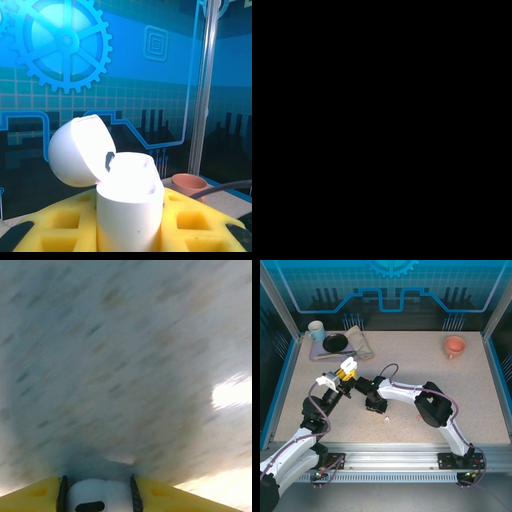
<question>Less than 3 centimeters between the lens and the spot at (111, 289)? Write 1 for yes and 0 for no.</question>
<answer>0</answer>
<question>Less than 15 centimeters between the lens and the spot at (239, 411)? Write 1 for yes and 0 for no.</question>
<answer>1</answer>
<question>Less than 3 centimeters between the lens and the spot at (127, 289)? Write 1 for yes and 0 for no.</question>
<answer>0</answer>
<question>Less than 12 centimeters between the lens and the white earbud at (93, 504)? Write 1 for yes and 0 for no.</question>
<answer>1</answer>
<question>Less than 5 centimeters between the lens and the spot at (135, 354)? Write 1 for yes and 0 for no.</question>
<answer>0</answer>
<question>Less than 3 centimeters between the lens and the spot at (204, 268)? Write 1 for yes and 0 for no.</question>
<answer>0</answer>
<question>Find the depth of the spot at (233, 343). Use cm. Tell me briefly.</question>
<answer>7.3 centimeters.</answer>
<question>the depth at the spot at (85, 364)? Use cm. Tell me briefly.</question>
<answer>Maybe 7.5 centimeters.</answer>
